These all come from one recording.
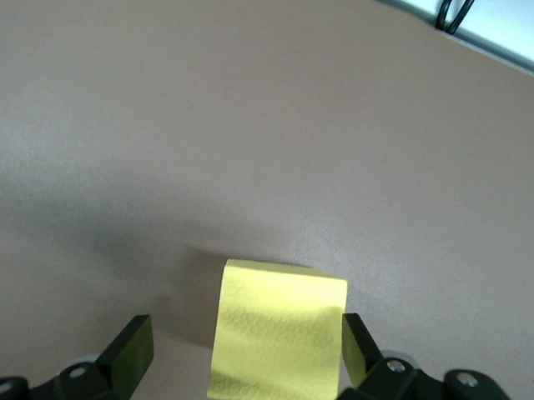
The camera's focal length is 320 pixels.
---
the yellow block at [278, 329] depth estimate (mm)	146
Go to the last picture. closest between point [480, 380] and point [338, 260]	point [480, 380]
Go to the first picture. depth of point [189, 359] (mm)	202
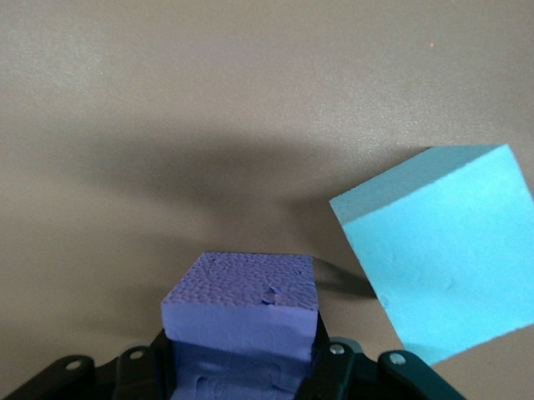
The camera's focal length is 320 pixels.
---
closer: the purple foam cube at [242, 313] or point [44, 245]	purple foam cube at [242, 313]
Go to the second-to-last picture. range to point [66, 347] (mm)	197
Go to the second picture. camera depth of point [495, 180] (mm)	97
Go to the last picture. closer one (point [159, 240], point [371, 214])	point [371, 214]
